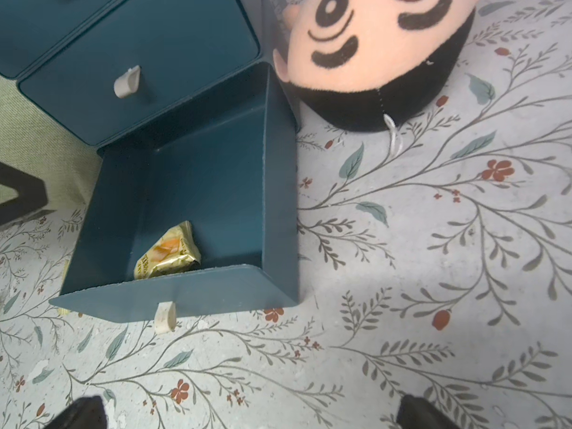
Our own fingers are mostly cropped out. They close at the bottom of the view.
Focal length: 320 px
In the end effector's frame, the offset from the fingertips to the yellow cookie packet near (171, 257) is 6.7 centimetres left, 4.2 centimetres down and 16.3 centimetres forward.
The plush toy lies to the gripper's right.
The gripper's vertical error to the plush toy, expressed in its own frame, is 11.0 centimetres up.
